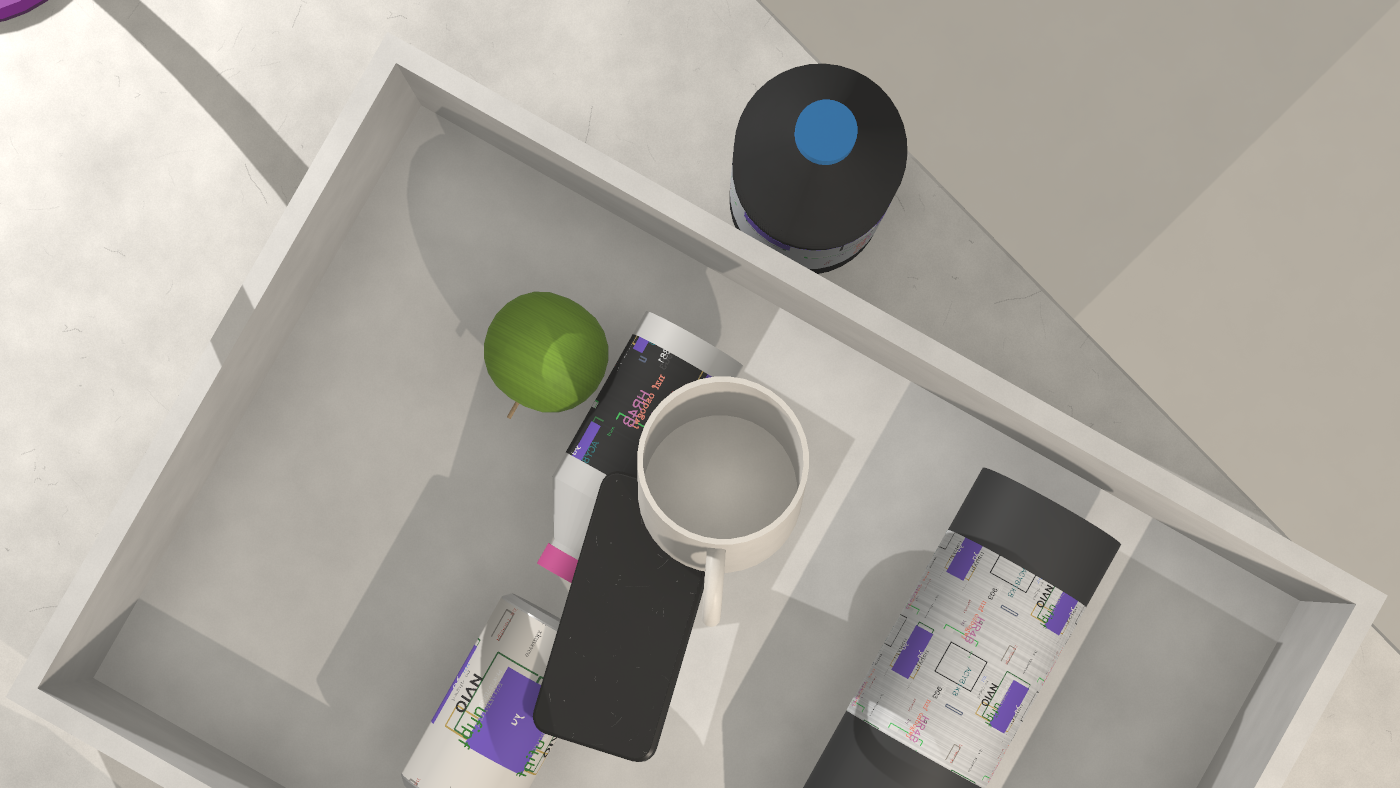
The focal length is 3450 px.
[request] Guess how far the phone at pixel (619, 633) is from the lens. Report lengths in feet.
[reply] 6.2 ft
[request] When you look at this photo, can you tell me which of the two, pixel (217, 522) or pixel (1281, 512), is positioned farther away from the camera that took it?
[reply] pixel (1281, 512)
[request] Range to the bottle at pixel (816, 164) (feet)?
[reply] 5.5 ft
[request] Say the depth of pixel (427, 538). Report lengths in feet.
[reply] 6.4 ft
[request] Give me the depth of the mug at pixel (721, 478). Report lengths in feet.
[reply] 6.1 ft
